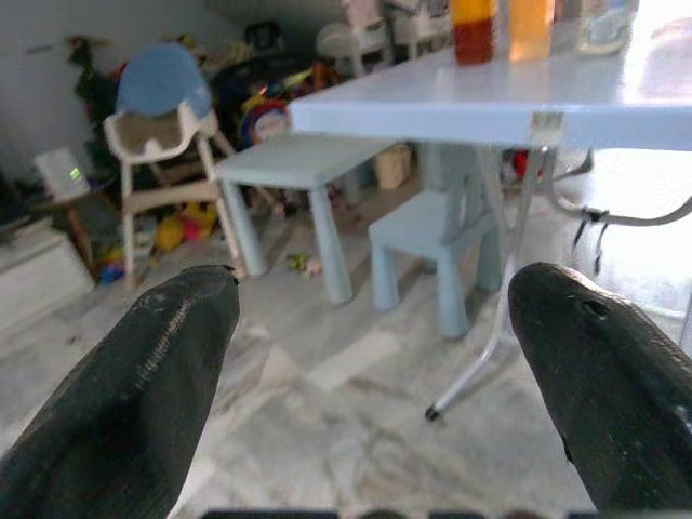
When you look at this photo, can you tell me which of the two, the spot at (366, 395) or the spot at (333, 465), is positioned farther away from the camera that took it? The spot at (366, 395).
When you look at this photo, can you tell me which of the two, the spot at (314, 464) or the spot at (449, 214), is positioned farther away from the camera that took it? The spot at (449, 214).
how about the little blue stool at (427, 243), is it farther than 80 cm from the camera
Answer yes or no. Yes.
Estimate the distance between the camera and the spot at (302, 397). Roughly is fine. Around 112 cm.
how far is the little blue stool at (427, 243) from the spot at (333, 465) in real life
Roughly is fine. Around 57 cm.
